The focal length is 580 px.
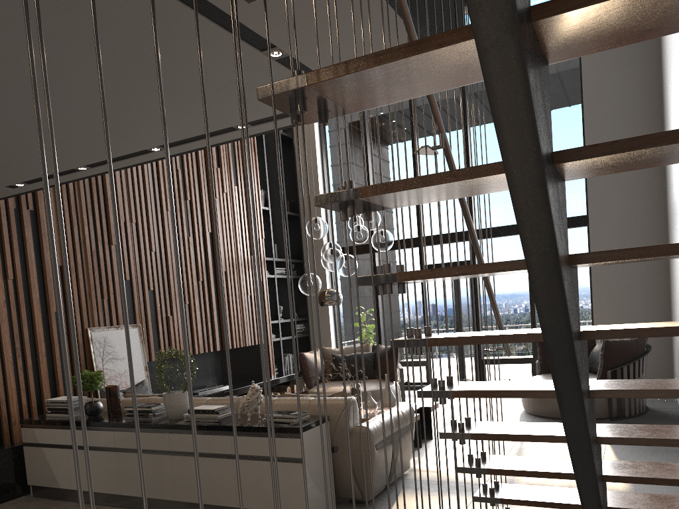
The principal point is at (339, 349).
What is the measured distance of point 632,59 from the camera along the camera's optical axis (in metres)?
7.80

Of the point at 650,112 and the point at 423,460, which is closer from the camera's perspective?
the point at 423,460

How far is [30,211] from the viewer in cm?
555

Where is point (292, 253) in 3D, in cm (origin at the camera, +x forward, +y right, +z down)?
(1044, -85, -172)

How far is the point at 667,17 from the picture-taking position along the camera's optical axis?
1119mm

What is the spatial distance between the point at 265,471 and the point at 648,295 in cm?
643

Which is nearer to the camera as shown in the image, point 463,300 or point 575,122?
point 575,122

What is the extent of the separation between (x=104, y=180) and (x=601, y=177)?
6.50 metres

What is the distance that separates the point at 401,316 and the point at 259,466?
249 inches

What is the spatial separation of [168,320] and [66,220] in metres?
1.69

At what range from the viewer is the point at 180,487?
14.2 ft

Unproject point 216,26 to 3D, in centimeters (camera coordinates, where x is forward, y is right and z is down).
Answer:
(239, -51, -133)

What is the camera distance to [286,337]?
9769 millimetres

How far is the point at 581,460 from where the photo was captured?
2072 mm

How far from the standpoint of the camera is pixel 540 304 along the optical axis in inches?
58.5

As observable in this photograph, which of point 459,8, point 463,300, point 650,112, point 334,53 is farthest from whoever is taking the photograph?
point 463,300

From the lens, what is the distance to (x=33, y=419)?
16.5 ft

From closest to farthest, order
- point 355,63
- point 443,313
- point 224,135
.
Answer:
point 355,63
point 224,135
point 443,313

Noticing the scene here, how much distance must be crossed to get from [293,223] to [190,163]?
304cm

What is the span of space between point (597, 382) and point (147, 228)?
5.92m

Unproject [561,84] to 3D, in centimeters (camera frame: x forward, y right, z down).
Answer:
(847, 324, -386)

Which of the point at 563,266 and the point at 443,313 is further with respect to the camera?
the point at 443,313

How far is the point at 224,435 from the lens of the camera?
4079mm
